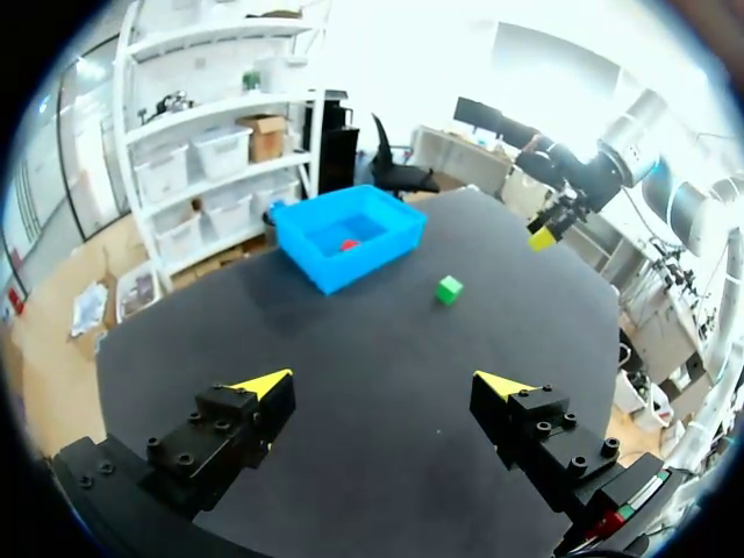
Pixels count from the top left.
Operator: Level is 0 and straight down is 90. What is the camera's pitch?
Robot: 43°.
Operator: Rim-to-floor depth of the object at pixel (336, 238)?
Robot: 2.7 inches.
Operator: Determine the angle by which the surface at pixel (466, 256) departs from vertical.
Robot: 90°.
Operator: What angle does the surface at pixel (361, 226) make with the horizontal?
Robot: 2°.
